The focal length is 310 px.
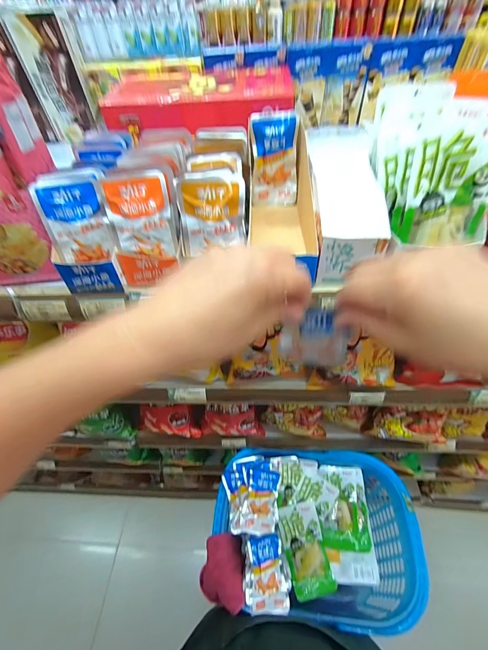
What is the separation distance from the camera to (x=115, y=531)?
3.865 ft

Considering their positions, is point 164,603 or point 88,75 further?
point 164,603

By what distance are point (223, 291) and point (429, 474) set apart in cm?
99.9

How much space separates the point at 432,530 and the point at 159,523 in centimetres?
115.8

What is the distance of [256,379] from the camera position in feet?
1.749

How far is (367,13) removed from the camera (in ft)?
4.112

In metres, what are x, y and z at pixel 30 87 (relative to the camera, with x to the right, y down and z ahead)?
(-0.462, -0.514, 0.660)

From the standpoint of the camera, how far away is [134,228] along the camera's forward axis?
0.343 metres

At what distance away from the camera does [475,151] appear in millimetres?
283

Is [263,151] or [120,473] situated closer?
[263,151]

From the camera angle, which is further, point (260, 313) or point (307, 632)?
point (307, 632)

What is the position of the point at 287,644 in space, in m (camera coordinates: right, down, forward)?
(0.050, 0.368, 0.350)

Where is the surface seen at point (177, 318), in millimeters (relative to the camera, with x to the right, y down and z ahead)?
(-38, -4, 174)

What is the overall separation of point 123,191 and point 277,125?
9.60 inches

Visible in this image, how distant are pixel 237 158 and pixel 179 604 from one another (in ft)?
4.783

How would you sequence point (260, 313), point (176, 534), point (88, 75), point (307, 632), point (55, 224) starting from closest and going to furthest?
point (260, 313) < point (55, 224) < point (307, 632) < point (88, 75) < point (176, 534)

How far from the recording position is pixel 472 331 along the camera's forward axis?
0.167 m

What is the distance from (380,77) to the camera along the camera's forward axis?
25.29 inches

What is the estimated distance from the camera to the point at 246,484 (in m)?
0.662

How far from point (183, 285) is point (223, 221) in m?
0.172

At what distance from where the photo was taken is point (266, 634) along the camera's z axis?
0.377 meters

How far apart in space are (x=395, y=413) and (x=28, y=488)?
48.71 inches

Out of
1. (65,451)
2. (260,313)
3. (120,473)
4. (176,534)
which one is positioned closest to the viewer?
(260,313)
